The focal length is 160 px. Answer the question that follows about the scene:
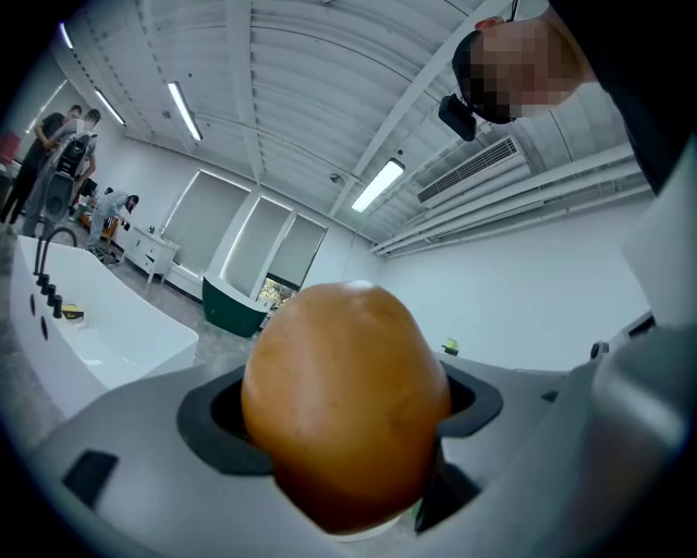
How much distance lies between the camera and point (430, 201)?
5.751 ft

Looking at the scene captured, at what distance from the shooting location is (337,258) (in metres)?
3.390

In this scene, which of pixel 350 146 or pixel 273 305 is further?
pixel 273 305

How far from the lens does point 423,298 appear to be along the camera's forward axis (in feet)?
7.244

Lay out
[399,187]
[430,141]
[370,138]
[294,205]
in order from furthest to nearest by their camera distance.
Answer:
[294,205] > [399,187] > [370,138] > [430,141]

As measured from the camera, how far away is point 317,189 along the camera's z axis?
9.014 ft

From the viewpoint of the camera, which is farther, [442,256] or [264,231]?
[264,231]

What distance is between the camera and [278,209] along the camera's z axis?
3.125 meters

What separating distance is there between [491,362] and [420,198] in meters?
1.889

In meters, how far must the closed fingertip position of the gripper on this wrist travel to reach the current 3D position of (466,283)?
2.060

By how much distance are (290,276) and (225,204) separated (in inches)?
79.34

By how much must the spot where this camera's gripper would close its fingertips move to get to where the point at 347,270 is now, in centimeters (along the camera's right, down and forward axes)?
(-1.7, -14.9, 333.2)

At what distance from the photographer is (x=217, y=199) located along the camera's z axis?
2659 mm

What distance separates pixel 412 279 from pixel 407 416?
9.093 feet

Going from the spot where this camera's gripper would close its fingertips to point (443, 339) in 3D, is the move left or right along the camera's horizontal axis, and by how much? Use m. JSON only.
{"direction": "right", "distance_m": 1.058}

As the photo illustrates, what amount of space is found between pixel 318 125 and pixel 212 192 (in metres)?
2.707

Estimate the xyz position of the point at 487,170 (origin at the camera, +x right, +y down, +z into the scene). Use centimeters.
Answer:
(122.0, -92.2, 103.6)

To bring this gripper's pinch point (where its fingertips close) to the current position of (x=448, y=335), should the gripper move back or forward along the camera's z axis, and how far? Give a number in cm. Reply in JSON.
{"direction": "forward", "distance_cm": 148.4}

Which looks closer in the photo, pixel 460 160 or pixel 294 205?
pixel 460 160

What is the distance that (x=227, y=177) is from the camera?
2.700 meters

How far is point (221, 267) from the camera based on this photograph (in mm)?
2666

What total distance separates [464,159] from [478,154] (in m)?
0.261

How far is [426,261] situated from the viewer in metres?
2.487

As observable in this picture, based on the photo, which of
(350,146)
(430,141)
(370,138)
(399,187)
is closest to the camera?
(430,141)

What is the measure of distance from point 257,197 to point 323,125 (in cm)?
216.1

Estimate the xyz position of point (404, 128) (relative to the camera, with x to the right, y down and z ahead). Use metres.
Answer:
(0.545, -1.432, 1.230)

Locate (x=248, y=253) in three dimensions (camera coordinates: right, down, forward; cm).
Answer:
(-193.6, -42.8, 290.2)
